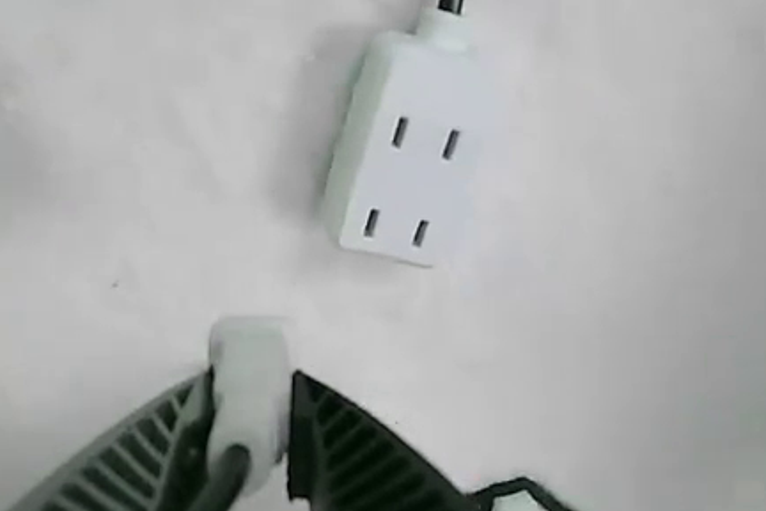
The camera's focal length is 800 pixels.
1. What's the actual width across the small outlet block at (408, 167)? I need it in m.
0.032 meters
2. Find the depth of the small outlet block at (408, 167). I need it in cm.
18.2 centimeters
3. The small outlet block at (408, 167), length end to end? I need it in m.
0.056 meters
